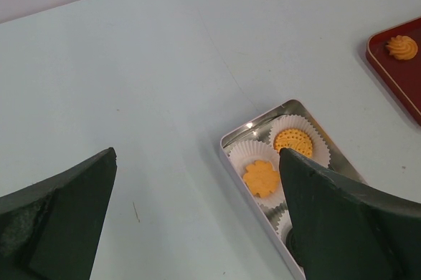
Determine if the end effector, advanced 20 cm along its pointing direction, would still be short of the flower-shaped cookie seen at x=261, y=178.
Nope
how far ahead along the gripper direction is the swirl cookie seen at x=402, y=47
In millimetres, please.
Approximately 257 mm
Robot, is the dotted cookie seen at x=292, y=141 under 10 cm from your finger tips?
Nope
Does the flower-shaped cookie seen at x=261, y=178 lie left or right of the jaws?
Right
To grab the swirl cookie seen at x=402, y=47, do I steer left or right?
Right
